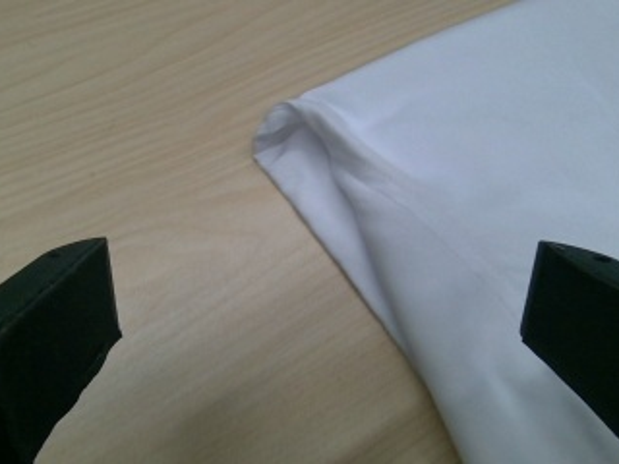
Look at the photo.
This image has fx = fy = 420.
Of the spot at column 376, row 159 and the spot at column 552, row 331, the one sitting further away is the spot at column 376, row 159.
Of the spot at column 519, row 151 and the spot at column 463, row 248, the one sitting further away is the spot at column 519, row 151.
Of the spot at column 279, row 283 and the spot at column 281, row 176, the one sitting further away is the spot at column 281, row 176.
